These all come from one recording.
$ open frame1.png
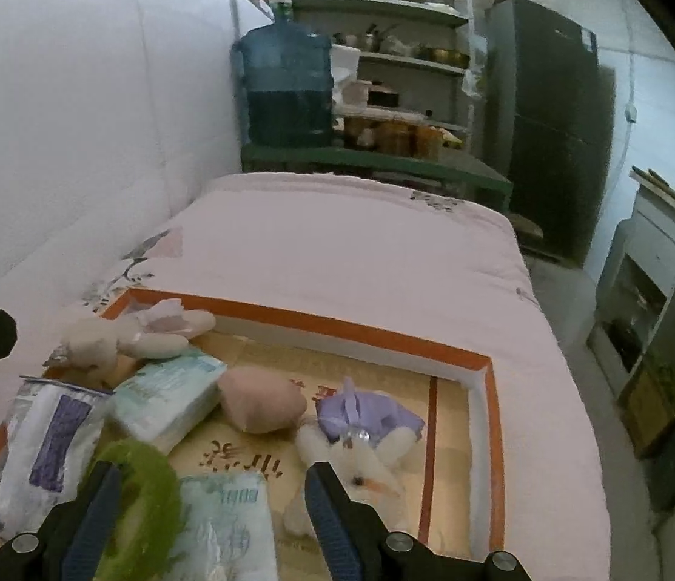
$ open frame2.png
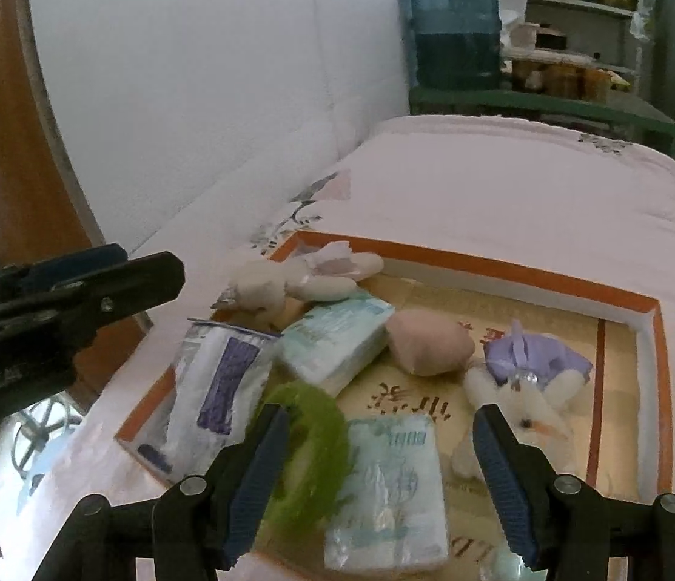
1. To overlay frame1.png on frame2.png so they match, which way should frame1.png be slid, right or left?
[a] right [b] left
a
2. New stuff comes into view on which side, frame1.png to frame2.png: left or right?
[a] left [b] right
a
